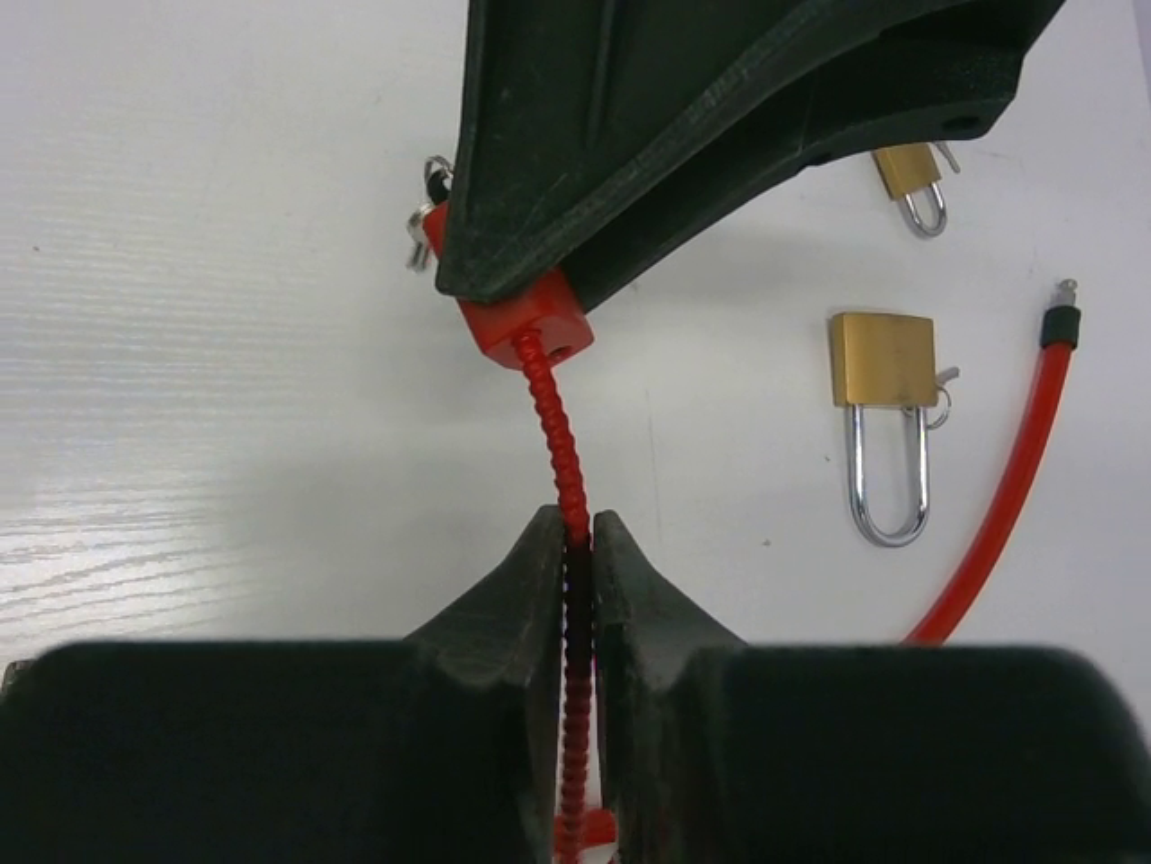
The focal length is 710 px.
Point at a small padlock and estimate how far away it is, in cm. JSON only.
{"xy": [882, 351], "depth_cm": 34.2}
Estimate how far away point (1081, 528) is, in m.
0.416
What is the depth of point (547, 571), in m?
0.106
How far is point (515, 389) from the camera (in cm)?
27.6
